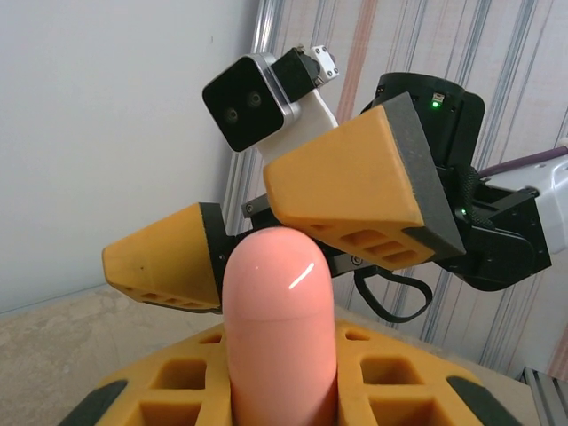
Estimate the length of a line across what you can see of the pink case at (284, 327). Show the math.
Physical size: about 2.0 cm
Opposite edges: (226, 330), (334, 325)
Apparent size = sqrt((334 - 226)^2 + (330 - 325)^2) = 108 px
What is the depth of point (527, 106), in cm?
63.3
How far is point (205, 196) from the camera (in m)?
0.949
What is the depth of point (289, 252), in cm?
6.2
